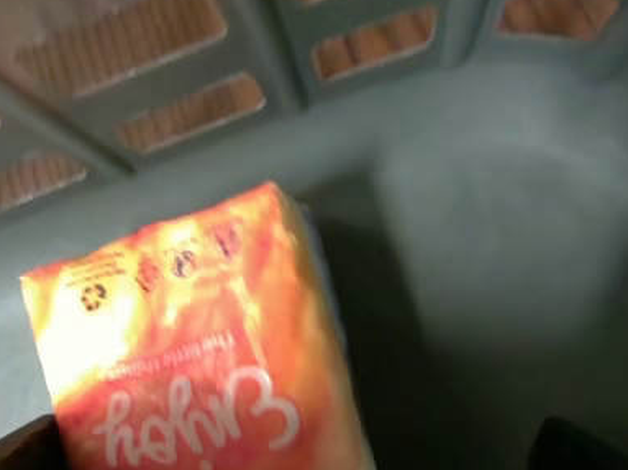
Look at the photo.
The Euclidean distance from the gripper fingertips to the long red snack wrapper at (x=191, y=349) is 1 inch.
